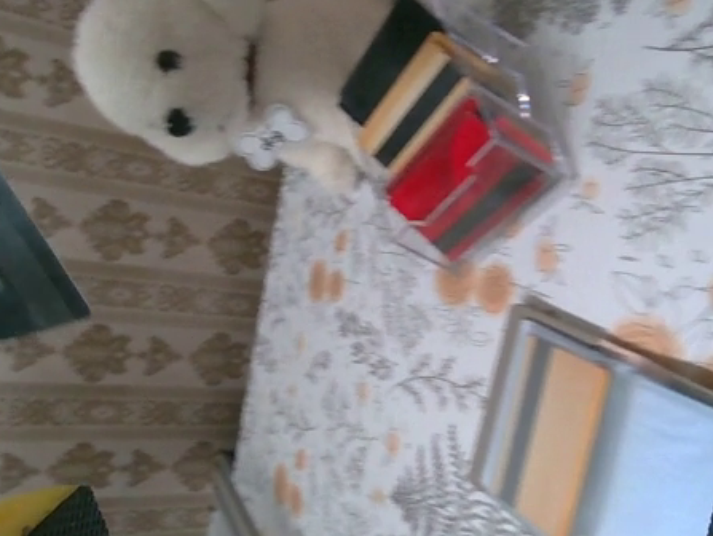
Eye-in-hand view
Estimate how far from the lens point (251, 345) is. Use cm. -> 79.2 cm
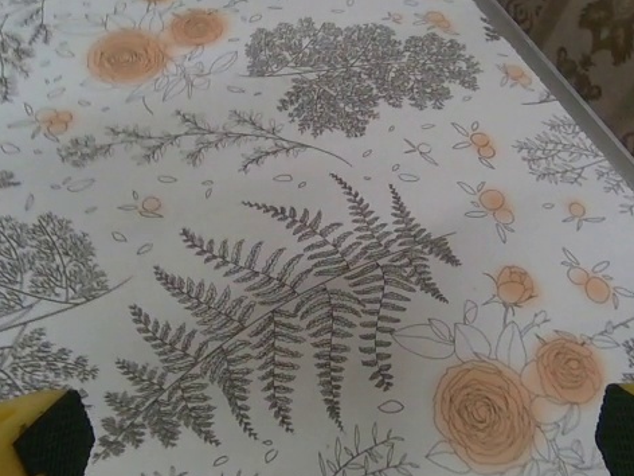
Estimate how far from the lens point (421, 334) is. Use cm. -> 21.0 cm
